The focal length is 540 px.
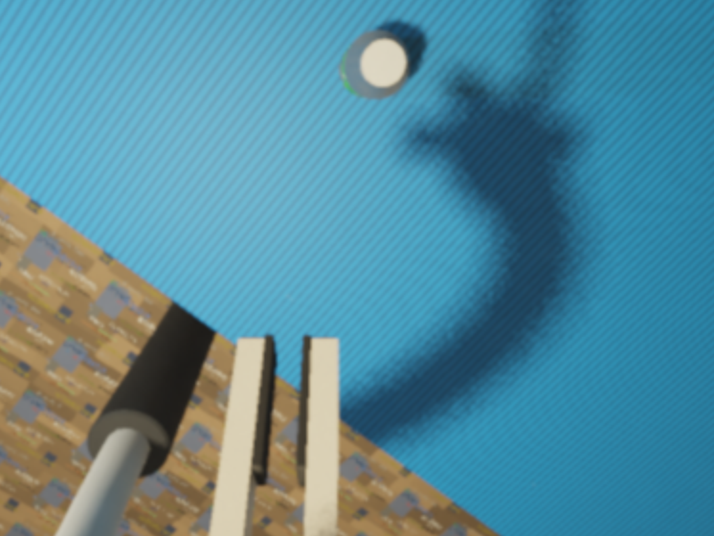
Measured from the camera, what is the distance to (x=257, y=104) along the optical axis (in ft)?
1.62

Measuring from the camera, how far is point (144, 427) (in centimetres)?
56.9

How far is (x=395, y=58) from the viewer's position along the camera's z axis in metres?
0.37

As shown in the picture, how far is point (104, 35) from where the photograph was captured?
18.27 inches

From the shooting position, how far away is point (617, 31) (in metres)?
0.50

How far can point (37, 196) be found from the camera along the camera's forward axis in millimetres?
502

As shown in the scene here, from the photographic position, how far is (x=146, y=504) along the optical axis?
4.552 ft

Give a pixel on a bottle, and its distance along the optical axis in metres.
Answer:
(374, 66), 0.371 metres

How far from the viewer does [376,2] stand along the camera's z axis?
0.48 metres
